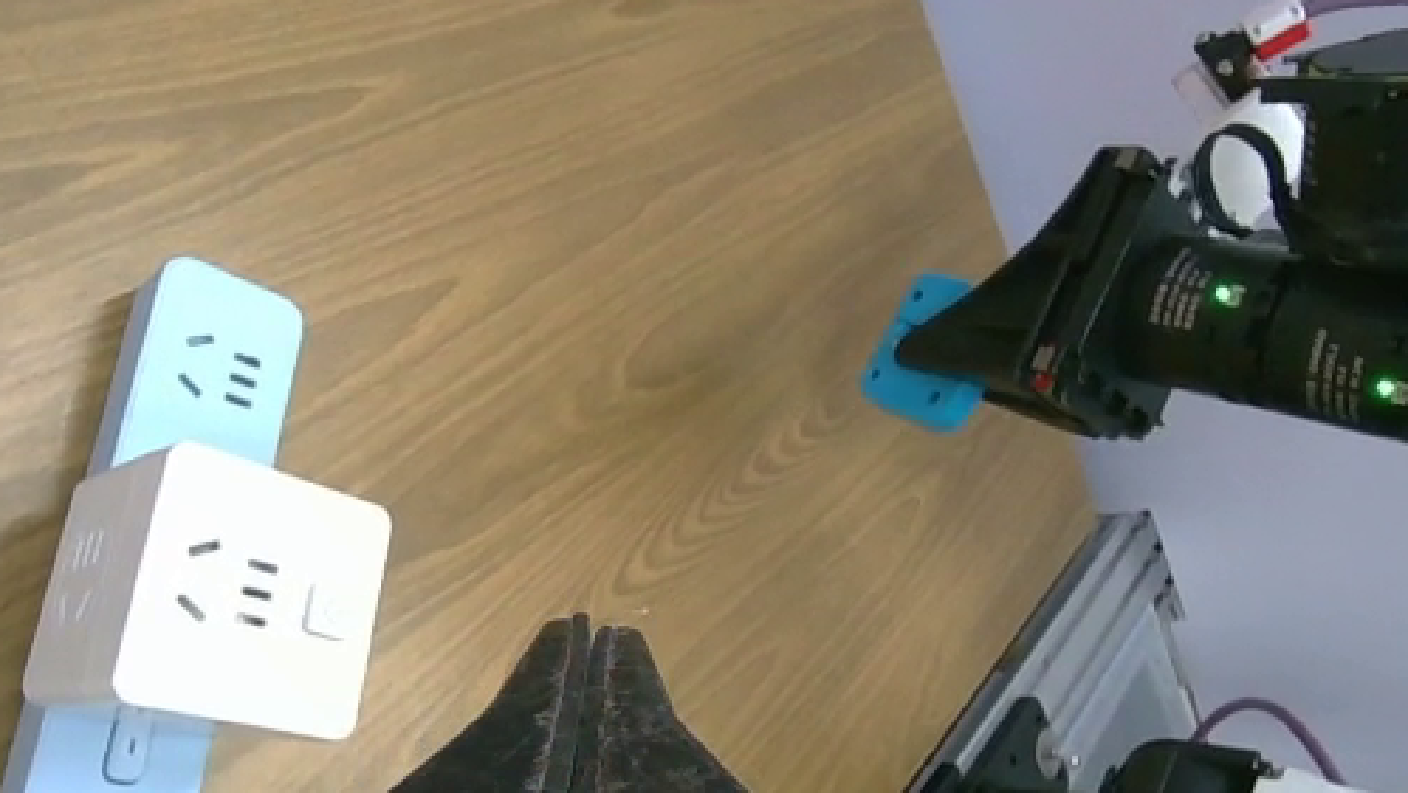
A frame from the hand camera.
more remote of the pale blue-grey power strip and the white cube adapter at (218, 577)	the pale blue-grey power strip
the white cube adapter at (218, 577) span across	7.8 cm
